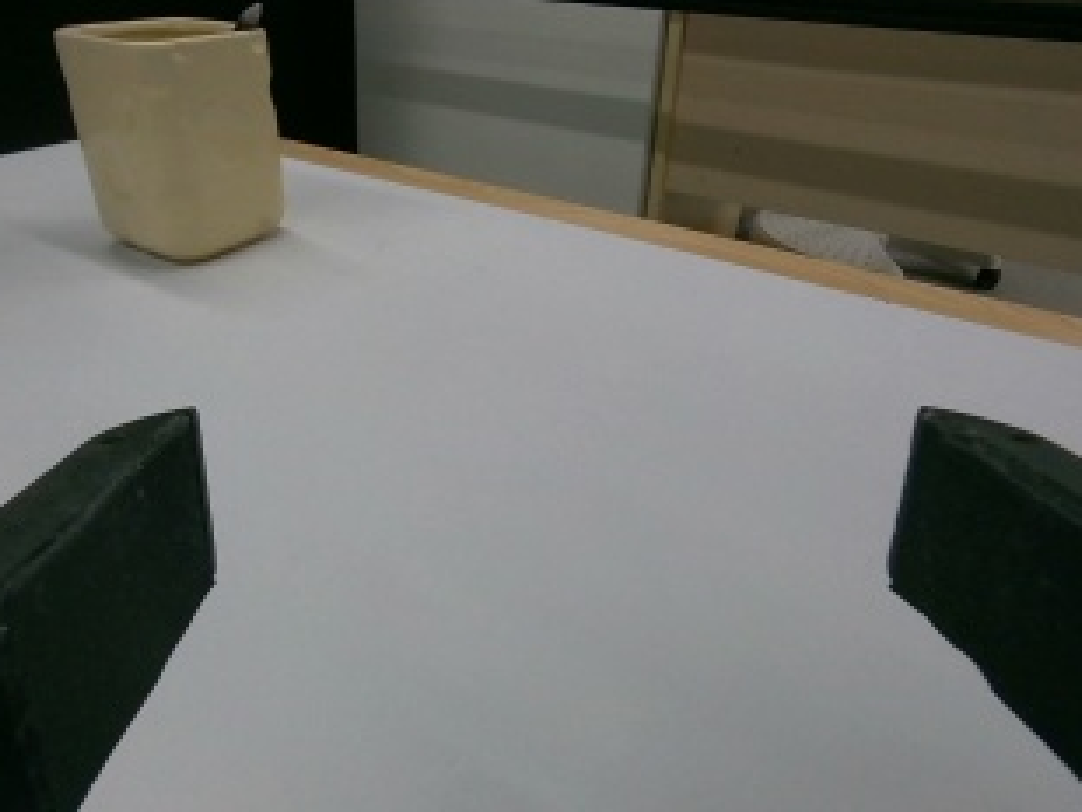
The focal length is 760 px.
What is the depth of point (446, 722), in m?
0.176
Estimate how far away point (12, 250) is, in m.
0.420
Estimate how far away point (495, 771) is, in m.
0.166
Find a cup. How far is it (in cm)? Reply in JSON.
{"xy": [162, 75], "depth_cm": 35.2}
